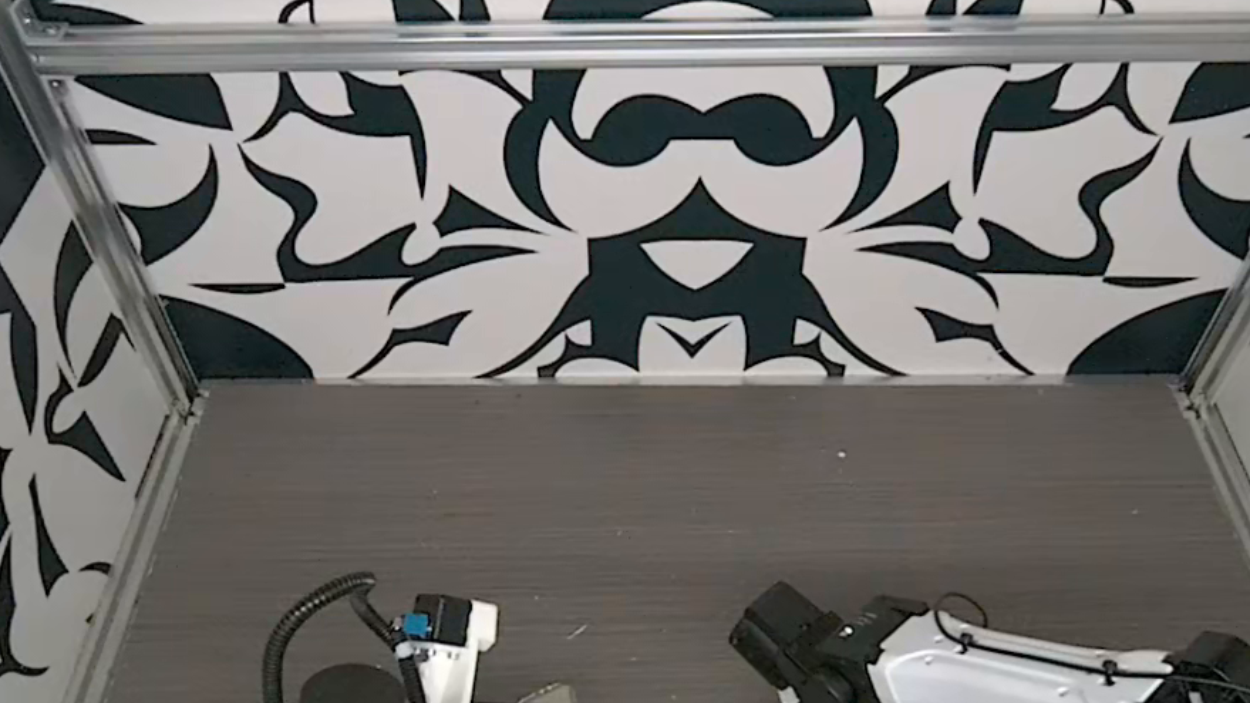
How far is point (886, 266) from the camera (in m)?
1.164
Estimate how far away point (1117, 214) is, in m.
1.113
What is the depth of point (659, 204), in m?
1.098
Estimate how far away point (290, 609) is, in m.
0.539
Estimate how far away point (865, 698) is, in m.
0.679
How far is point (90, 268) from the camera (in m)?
1.098
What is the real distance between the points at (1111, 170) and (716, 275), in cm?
40.8
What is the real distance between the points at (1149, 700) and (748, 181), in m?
0.708
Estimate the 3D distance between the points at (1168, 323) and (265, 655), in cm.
106.9
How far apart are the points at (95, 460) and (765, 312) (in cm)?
72.5
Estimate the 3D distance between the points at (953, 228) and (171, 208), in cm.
80.3
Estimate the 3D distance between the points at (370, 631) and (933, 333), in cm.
80.0
